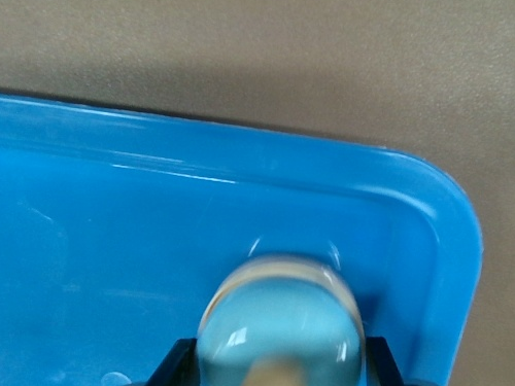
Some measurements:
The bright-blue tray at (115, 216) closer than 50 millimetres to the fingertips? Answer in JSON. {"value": false}
